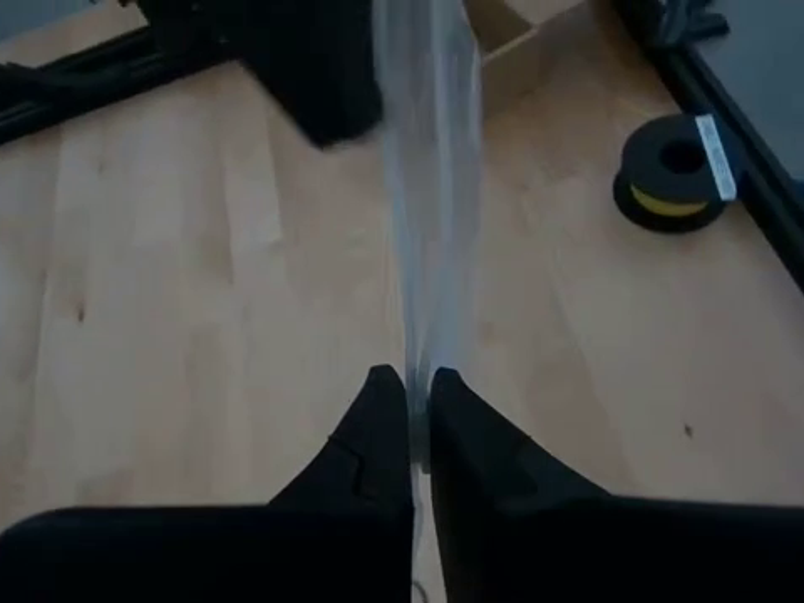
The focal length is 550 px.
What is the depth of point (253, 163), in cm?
45.8
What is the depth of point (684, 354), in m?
0.310
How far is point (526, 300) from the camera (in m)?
0.347
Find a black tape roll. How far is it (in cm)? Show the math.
Pixel: (672, 171)
Endpoints: (640, 128), (687, 229)
Apparent span = √((687 − 640)² + (229 − 128)²) = 111 px
Physical span ≈ 7.1 cm
Distance = focal length × physical span / apparent span = 550 × 7.1 / 111 = 35.2 cm
